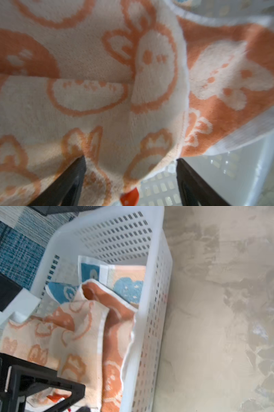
When the spot at pixel (177, 301) and the white basket located at (153, 269) are compared by camera distance, the farther is the spot at pixel (177, 301).
When the spot at pixel (126, 305) and the spot at pixel (148, 295) are compared by camera distance, the farther is the spot at pixel (126, 305).
When the spot at pixel (243, 275) and the spot at pixel (9, 268) are compared by camera distance, the farther is the spot at pixel (9, 268).
When the spot at pixel (29, 246) and the spot at pixel (128, 237) are compared by camera distance, the farther is the spot at pixel (29, 246).
Going straight from the spot at pixel (29, 246) to the white basket located at (153, 269) covers 528 millimetres.
